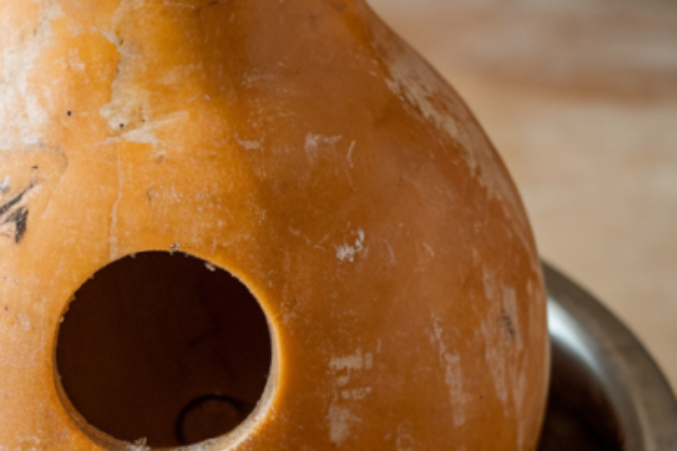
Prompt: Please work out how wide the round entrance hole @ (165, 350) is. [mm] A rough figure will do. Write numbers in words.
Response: forty-six millimetres

